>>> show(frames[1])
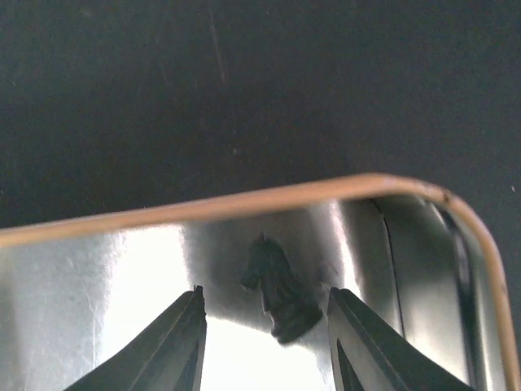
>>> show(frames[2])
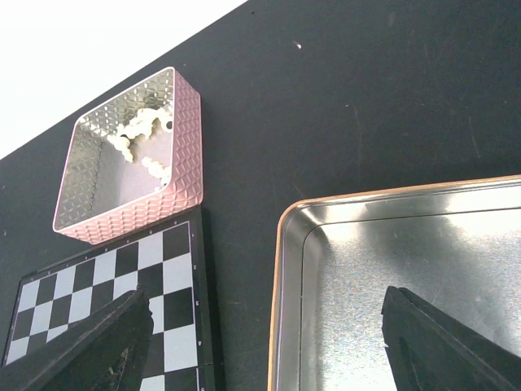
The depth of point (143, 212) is 0.325m.
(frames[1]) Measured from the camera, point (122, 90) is 0.114m away.
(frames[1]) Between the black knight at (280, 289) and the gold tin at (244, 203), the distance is 0.058m.
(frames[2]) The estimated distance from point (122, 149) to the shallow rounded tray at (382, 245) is 0.339m.
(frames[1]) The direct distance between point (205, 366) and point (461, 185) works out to 0.110m.
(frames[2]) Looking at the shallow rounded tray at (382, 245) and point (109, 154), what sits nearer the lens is the shallow rounded tray at (382, 245).
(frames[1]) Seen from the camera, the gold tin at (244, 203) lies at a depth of 0.058m.
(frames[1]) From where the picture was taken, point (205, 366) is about 0.111m away.
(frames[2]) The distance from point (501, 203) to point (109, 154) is 0.439m.
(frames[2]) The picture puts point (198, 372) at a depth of 0.244m.
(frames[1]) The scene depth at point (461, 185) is 0.110m.
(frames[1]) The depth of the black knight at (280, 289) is 0.107m.
